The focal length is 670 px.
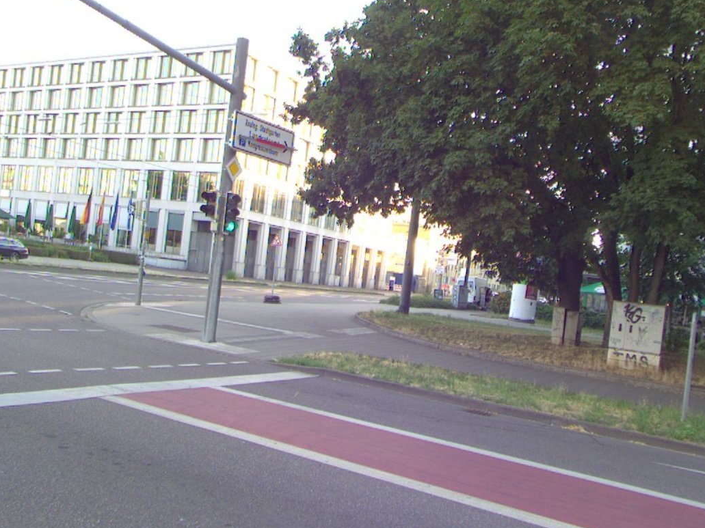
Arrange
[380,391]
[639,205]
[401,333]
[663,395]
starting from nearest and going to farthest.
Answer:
[380,391] → [639,205] → [663,395] → [401,333]

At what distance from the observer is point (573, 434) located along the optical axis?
9.30 meters

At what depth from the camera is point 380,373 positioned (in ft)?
40.5

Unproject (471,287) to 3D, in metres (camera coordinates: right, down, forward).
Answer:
(9.38, 1.82, 54.01)

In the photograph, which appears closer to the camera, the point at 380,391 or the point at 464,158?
the point at 380,391

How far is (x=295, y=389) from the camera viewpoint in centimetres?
1004

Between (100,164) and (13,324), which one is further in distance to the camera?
(100,164)

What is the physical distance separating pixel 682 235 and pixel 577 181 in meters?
3.41

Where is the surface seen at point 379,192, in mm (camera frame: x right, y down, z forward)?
(662, -1717, 17137)

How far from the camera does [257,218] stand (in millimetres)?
73526

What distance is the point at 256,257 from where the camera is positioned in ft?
245

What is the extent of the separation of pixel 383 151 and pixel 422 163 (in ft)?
6.17

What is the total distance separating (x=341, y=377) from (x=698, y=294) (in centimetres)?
2777

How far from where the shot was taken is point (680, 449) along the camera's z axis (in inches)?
360

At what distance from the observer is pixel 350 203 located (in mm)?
20092

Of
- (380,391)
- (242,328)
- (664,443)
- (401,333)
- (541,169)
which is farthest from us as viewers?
(401,333)

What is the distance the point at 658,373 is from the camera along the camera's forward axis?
50.8ft

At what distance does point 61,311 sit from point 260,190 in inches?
2266

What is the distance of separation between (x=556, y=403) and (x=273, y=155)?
26.2 feet

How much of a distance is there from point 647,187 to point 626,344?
4553 mm

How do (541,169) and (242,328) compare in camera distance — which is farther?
(242,328)

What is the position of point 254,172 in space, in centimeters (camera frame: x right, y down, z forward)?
(-1058, -946, 7253)

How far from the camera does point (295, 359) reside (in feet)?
42.7
